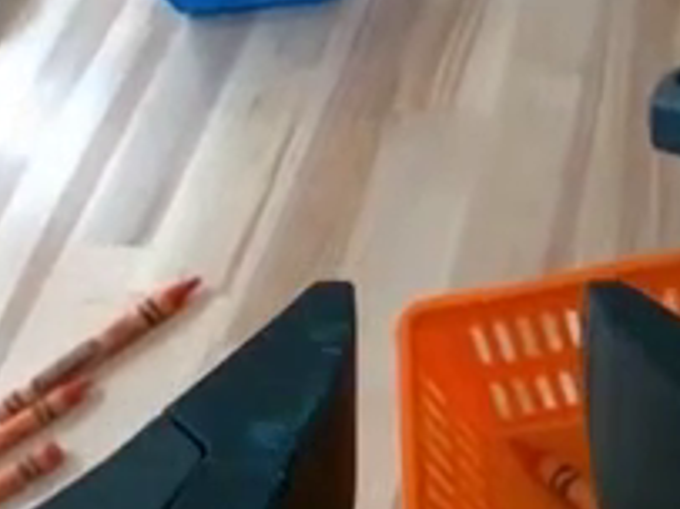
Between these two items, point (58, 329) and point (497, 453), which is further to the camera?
point (58, 329)

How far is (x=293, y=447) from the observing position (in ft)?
0.232

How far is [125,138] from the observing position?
507 mm

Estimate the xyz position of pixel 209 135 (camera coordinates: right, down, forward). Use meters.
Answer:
(-0.059, -0.054, 0.489)

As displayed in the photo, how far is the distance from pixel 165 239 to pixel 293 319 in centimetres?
36.9

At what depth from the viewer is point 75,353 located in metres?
0.425

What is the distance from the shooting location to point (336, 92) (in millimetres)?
478

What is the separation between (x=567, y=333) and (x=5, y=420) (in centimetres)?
21.9

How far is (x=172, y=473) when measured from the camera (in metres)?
0.067

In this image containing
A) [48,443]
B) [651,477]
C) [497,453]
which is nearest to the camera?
[651,477]

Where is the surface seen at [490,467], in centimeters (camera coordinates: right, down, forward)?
(4.6, 6.4, 33.7)

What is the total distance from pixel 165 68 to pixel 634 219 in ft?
0.830

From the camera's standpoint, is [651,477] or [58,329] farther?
[58,329]

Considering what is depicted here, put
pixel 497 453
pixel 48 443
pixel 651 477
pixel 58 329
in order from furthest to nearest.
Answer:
pixel 58 329 > pixel 48 443 > pixel 497 453 > pixel 651 477

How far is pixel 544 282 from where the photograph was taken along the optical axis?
0.311 metres

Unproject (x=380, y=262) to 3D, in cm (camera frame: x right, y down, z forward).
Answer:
(1.5, 0.2, 41.0)

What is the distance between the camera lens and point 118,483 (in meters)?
0.066

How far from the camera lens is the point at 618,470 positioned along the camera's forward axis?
9.3 centimetres

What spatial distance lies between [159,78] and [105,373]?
0.168 meters

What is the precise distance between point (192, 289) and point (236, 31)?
160mm

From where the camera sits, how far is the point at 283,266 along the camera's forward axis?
16.80 inches

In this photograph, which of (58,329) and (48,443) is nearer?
(48,443)

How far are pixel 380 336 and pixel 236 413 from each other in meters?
0.316
